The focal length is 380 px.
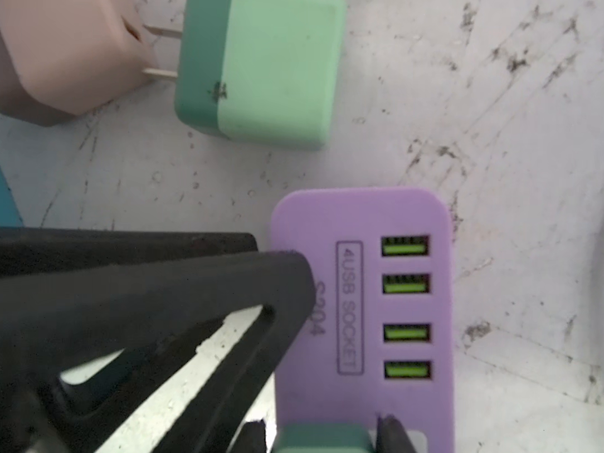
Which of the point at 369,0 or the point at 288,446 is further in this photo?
the point at 369,0

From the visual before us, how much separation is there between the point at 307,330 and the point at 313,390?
0.015 meters

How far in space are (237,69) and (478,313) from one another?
0.110 m

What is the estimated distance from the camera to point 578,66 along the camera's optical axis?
0.404ft

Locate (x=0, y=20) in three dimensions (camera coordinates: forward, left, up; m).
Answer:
(0.111, 0.086, 0.055)

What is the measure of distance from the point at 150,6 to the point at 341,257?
10.8 centimetres

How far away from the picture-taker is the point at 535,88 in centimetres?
12.5

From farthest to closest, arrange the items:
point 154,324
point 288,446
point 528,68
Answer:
point 528,68, point 288,446, point 154,324

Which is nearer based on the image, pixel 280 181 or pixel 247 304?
pixel 247 304

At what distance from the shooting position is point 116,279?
0.064 metres

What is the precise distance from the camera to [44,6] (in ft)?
0.362

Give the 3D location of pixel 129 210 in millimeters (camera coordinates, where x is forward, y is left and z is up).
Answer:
(139, 62, 5)

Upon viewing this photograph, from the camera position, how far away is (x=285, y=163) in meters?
0.134

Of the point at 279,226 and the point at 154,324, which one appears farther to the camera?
the point at 279,226

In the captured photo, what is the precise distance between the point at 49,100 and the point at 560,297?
0.177m

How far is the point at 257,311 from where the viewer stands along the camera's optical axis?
5.37 inches

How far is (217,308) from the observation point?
75mm

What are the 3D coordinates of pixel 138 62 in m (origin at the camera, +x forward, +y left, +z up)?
(0.119, 0.051, 0.048)

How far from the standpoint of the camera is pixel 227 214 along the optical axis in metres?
0.137

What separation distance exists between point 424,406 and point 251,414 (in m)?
0.068

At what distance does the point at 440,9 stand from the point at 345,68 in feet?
0.122

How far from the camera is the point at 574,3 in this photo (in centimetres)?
12.2

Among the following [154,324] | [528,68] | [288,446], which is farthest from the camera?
[528,68]
